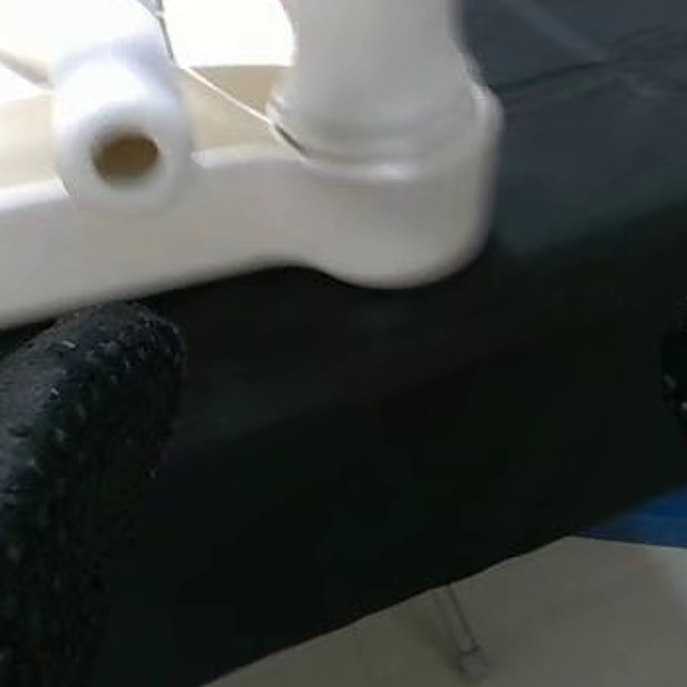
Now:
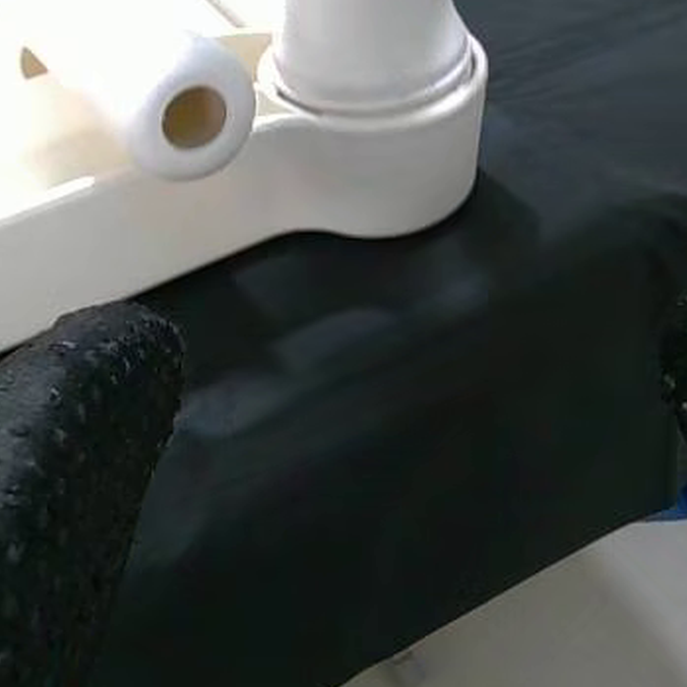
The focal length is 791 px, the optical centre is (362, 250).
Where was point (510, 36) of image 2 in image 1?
[657, 28]
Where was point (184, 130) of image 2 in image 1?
moved
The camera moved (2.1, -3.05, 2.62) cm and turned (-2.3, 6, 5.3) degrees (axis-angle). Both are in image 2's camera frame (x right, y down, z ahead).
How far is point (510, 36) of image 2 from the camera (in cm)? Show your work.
Match in image 1: (657, 28)
Lens distortion: small
Corrected for the turn = (657, 28) rotated by (2.3, -6, -5.3) degrees = (547, -21)
Parallax in y = -21 − 36 = -57 px
Pixels from centre = -21 − 250 = -271 px
Depth = (focal length × move down − pixels from centre × move ahead) ÷ parallax = (791 × (-3.05) − (-271) × 2.62) ÷ (-57) = (-2412.55 − (-710.02)) ÷ (-57) = -1702.53 ÷ (-57) = 29.9 cm
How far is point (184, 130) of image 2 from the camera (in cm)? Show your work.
Match in image 1: it moved, so can't triangulate
Depth ≈ 18.3 cm
